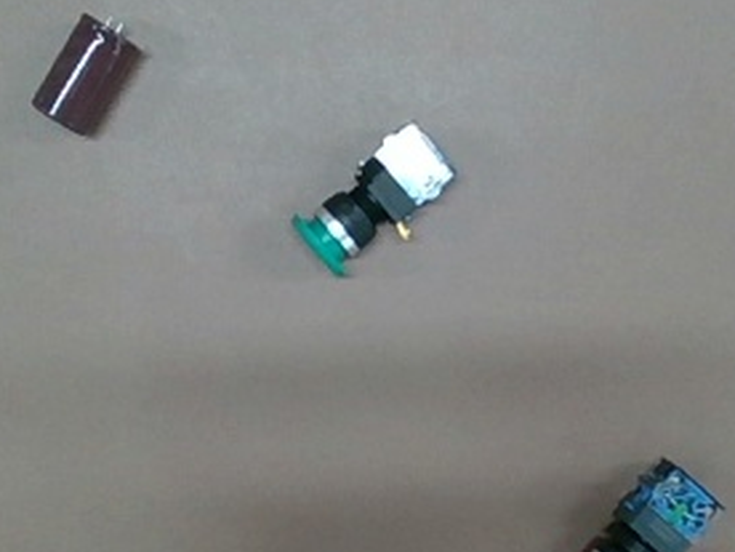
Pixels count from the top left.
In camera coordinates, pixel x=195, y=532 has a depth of 54 cm.
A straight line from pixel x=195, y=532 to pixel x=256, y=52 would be 25 cm long.
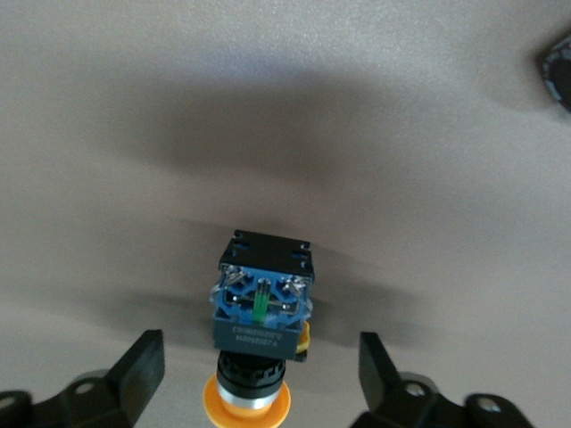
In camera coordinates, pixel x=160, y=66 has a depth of 12 cm.
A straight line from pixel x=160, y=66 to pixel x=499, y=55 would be 12 cm long.
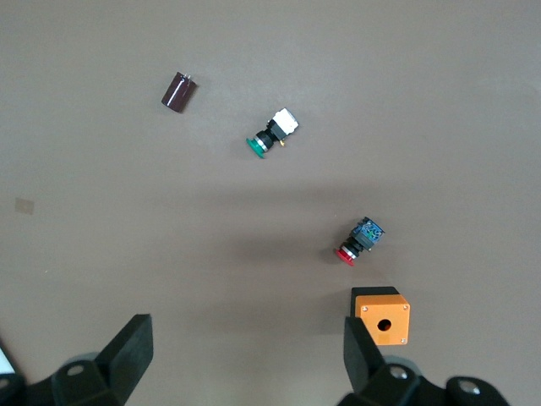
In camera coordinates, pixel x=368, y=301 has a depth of 52 cm.
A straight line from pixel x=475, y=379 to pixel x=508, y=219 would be 56 cm long.
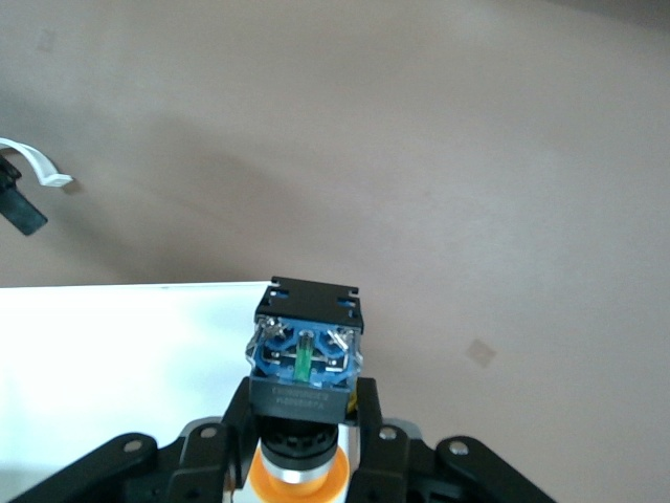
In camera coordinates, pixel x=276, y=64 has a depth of 51 cm.
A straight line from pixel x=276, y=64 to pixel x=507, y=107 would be 29 cm long.
